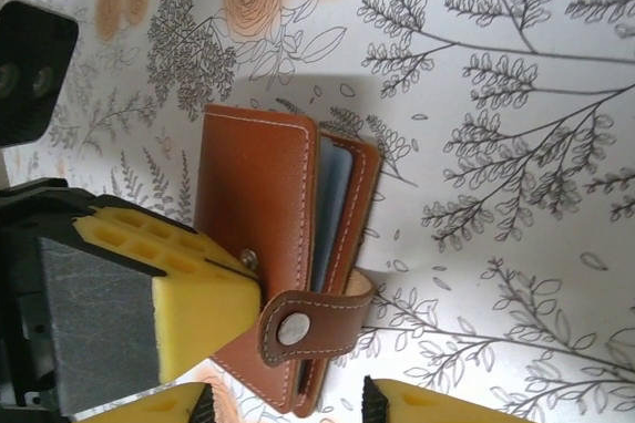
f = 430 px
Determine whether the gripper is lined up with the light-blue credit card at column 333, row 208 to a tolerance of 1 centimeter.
no
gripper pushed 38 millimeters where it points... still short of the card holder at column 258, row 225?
yes
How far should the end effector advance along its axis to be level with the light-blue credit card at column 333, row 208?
5.9 centimeters or so.
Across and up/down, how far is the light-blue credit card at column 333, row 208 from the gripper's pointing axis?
Move the gripper 1.5 centimeters right and 2.1 centimeters up.
